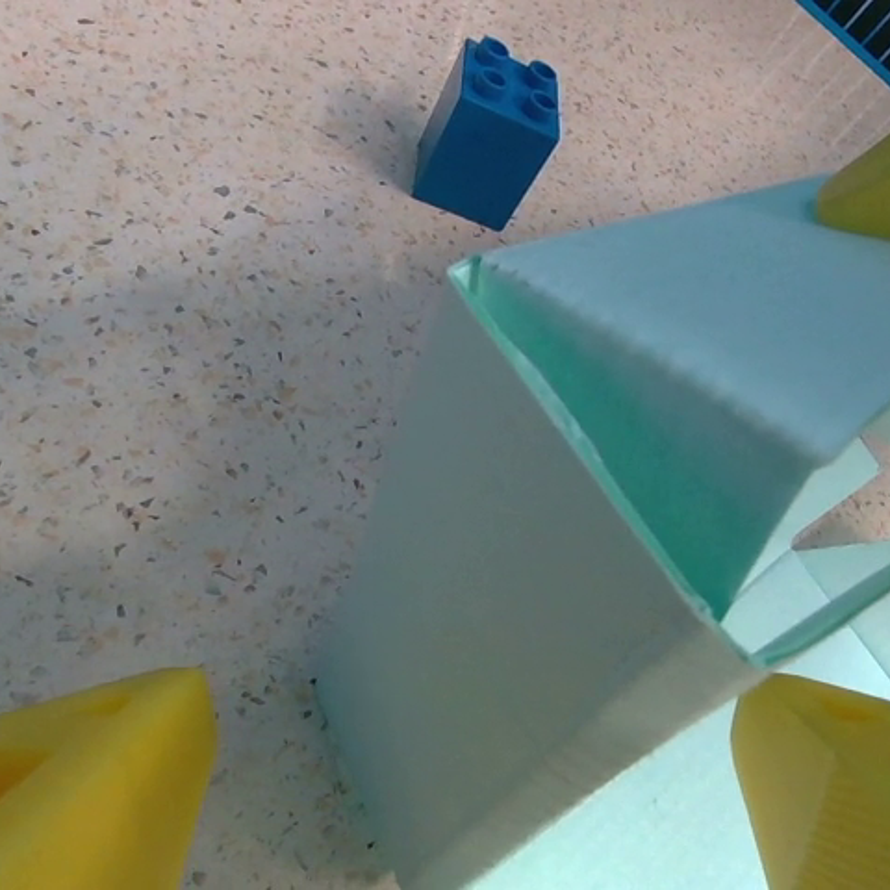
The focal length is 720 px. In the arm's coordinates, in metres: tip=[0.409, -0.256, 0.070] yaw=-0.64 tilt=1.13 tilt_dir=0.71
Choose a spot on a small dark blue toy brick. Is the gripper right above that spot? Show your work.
Small dark blue toy brick: at (492, 130)
Spot straight below the gripper: (471, 709)
Error right in the picture ≈ 0.014 m
Error up in the picture ≈ 0.167 m
Picture right, in the arm's axes = (cos(yaw), sin(yaw)) = (cos(-0.64), sin(-0.64)) = (0.802, -0.597)
Picture up, in the arm's axes = (-sin(yaw), cos(yaw)) = (0.597, 0.802)
Move = error right × picture right + error up × picture up = 0.014 × (0.802, -0.597) + 0.167 × (0.597, 0.802) = (0.111, 0.126) m
New position = tip + move = (0.409, -0.256) + (0.111, 0.126) = (0.520, -0.130) m
Length of the move = √(0.111² + 0.126²) = 0.168 m
Lined up (within 0.02 m)? 0.168 ≥ 0.02, so no
